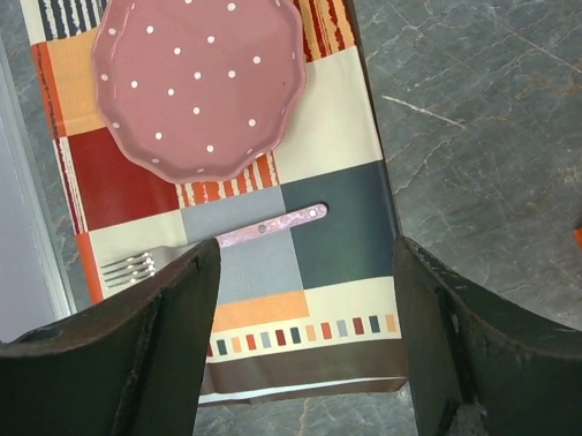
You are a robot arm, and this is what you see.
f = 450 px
- fingertip distance (the pink dotted plate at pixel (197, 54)) (centimetres): 29
